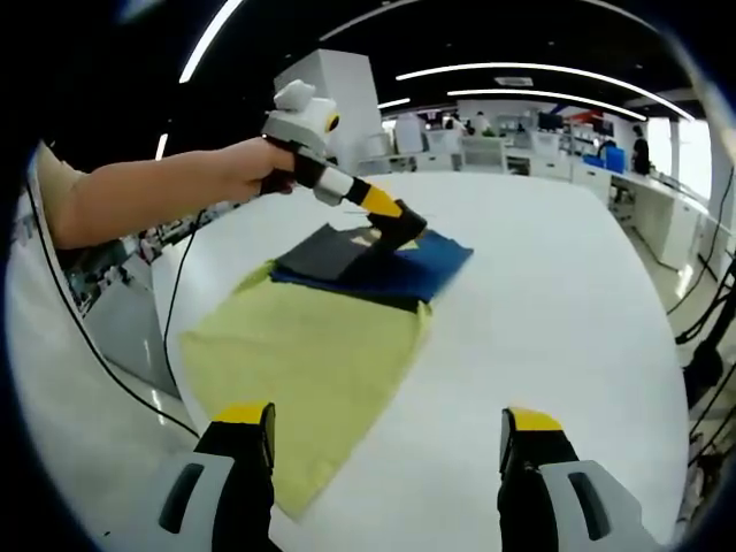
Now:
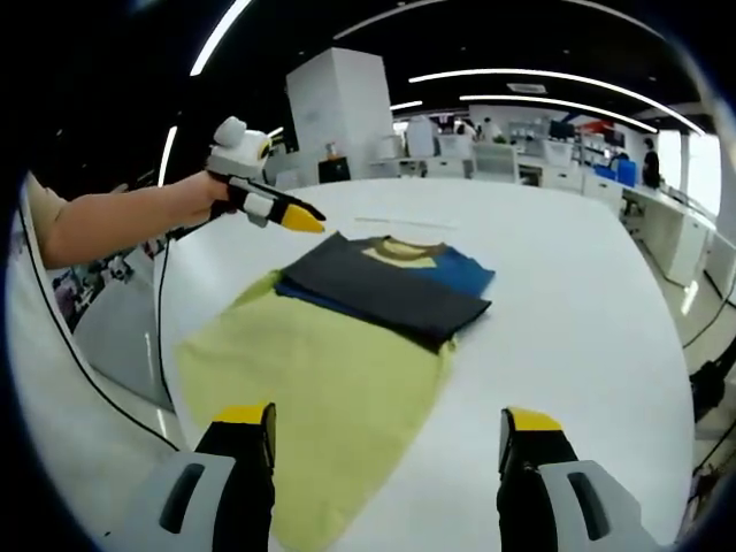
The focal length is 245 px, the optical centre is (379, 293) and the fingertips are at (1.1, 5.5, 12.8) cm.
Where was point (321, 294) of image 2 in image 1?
[312, 277]
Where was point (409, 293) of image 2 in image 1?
[392, 271]
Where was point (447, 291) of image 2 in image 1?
[427, 267]
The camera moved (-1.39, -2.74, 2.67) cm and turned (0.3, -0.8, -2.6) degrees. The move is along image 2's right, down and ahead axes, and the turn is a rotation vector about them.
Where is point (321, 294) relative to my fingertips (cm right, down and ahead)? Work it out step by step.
Match in image 1: (312, 277)
Lens distortion: small
Without the rotation = (312, 277) rotated by (-0.3, 0.8, 2.6) degrees = (316, 275)
Parallax in y = 275 - 294 = -19 px
Pixels from centre = 275 - 293 = -18 px
Depth = (focal length · move down - pixels from centre · move ahead) / parallax = (245 · (-2.74) - (-18) · 2.67) / (-19) = (-671.3 - (-48.06)) / (-19) = -623.24 / (-19) = 32.8 cm
Right of the camera ≈ -8.0 cm
Down from the camera ≈ 0.2 cm
From the fingertips = (right, down, depth) - fingertips = (-8.0, 0.2, 32.8) - (1.1, 5.5, 12.8) = (-9.1, -5.3, 20.0) cm
If I closed now, would that point be between the fingertips? no
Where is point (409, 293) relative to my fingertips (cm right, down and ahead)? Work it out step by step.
Match in image 1: (392, 271)
Lens distortion: small
Without the rotation = (392, 271) rotated by (-0.3, 0.8, 2.6) degrees = (396, 273)
Parallax in y = 273 - 293 = -20 px
Pixels from centre = 273 - 293 = -20 px
Depth = (focal length · move down - pixels from centre · move ahead) / parallax = (245 · (-2.74) - (-20) · 2.67) / (-20) = (-671.3 - (-53.4)) / (-20) = -617.9 / (-20) = 30.9 cm
Right of the camera ≈ 3.9 cm
Down from the camera ≈ 0.1 cm
From the fingertips = (right, down, depth) - fingertips = (3.9, 0.1, 30.9) - (1.1, 5.5, 12.8) = (2.8, -5.4, 18.1) cm
If I closed now, would that point be between the fingertips? no
